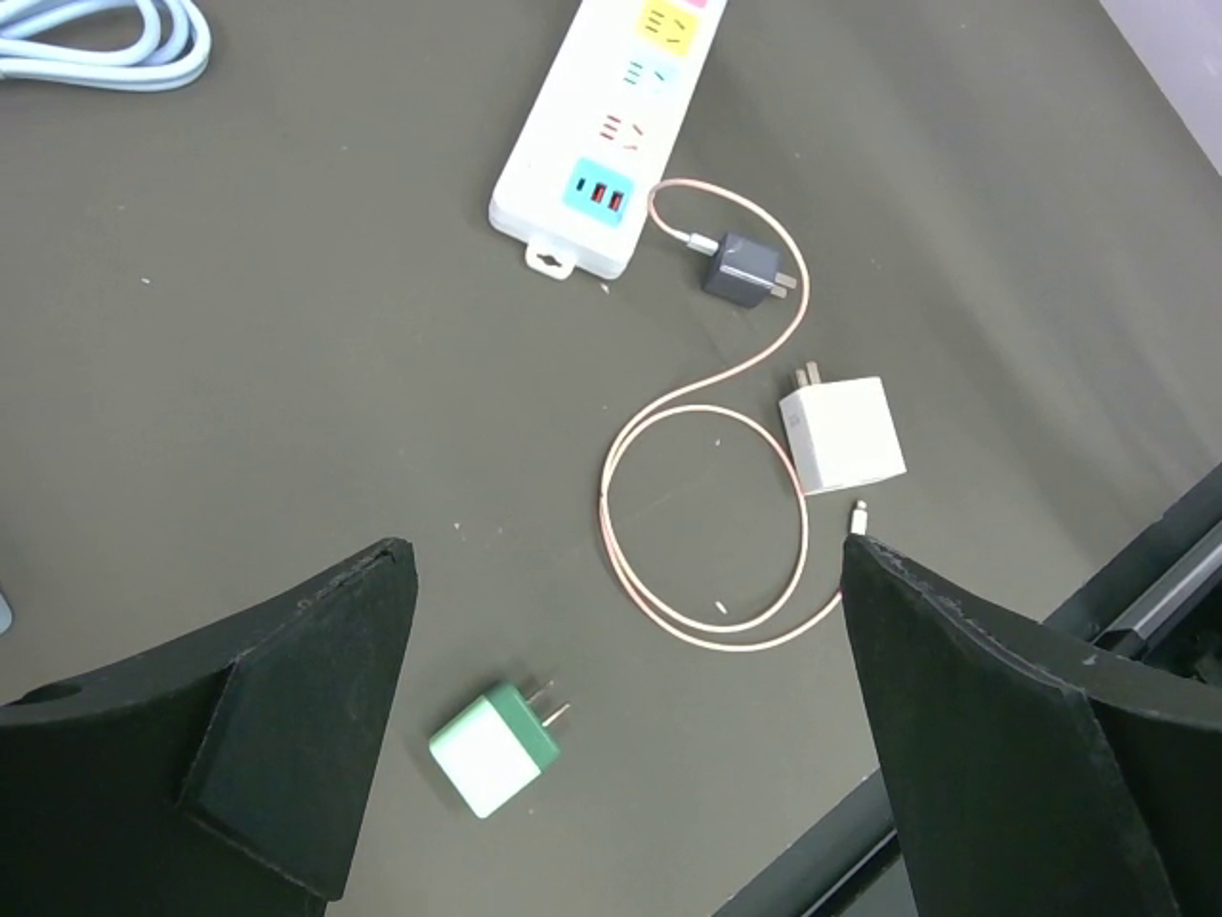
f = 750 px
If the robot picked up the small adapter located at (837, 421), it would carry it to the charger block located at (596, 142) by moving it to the left in the frame.
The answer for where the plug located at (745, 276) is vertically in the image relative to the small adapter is up.
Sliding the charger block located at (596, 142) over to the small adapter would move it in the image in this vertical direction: down.
